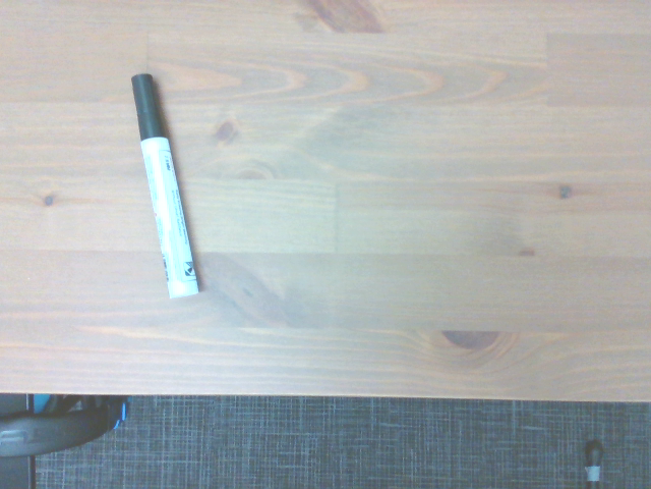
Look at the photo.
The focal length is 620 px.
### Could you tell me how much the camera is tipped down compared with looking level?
88°.

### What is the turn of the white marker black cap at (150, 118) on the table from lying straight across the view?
79°.

